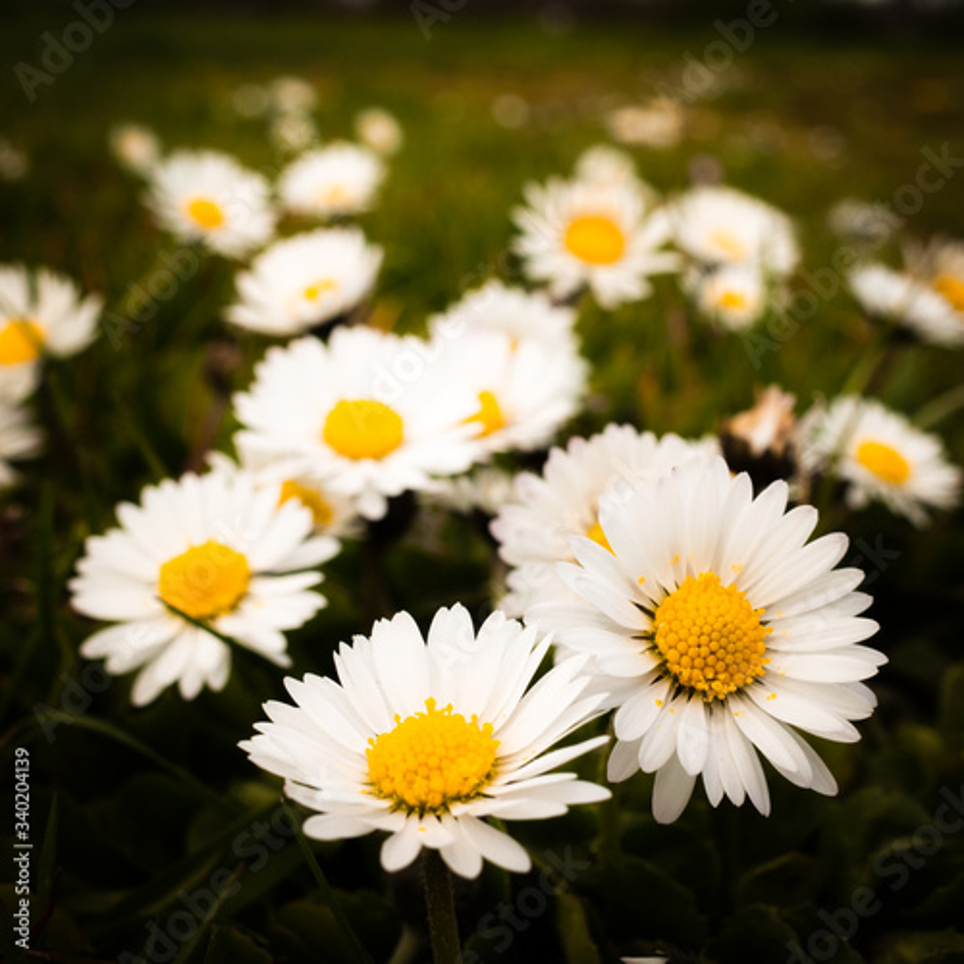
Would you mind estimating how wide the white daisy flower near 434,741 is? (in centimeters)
2.2
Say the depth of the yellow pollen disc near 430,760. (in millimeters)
82
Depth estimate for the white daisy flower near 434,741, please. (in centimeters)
8.3
